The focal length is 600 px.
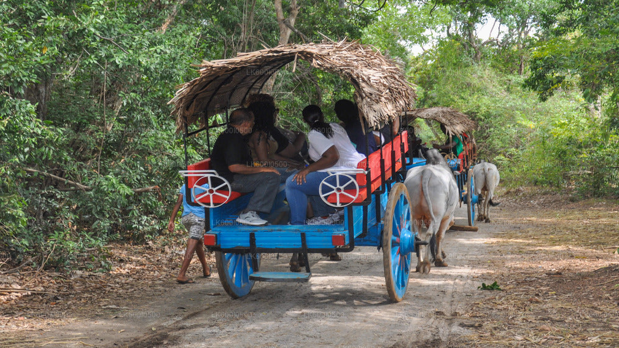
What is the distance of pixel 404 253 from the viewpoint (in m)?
6.75

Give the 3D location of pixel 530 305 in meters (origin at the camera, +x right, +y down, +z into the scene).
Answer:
(2.29, 1.36, 6.22)

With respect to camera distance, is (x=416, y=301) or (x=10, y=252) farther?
(x=10, y=252)

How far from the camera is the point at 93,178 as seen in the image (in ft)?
28.0

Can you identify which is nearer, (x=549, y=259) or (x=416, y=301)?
(x=416, y=301)

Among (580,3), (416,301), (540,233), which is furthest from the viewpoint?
(580,3)

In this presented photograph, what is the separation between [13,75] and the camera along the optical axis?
253 inches

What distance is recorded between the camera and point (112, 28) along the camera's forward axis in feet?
26.0

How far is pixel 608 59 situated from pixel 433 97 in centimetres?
2177

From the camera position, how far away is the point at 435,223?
819 cm

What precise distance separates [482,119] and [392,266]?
2283cm

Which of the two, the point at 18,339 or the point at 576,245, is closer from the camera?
the point at 18,339

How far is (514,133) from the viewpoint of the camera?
25.9 meters

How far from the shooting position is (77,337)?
17.9ft

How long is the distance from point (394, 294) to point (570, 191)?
602 inches

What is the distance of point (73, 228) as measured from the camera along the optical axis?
28.7 feet

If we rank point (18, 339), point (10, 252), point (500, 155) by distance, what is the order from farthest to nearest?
point (500, 155) → point (10, 252) → point (18, 339)

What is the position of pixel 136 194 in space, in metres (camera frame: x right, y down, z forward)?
(-2.85, 0.34, 9.96)

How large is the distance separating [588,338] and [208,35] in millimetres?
9803

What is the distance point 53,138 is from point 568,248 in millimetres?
8022

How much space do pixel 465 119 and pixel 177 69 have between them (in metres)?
7.40

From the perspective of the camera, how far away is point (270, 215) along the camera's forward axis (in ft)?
22.3

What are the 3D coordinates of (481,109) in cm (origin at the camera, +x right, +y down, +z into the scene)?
(779, -293, 2705)
